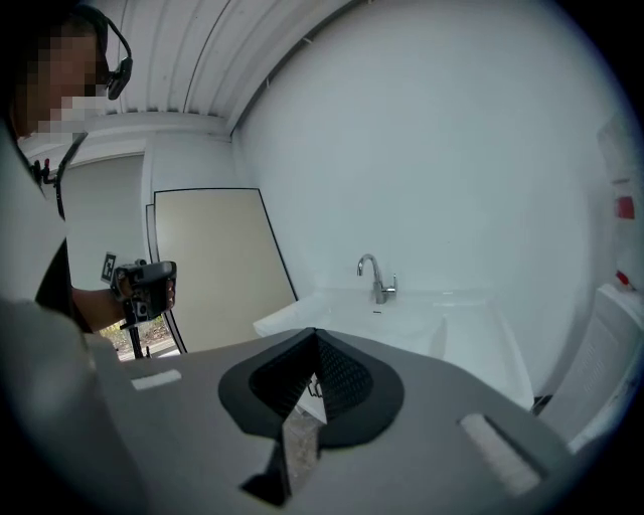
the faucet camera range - 697 mm
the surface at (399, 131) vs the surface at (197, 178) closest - the surface at (399, 131)
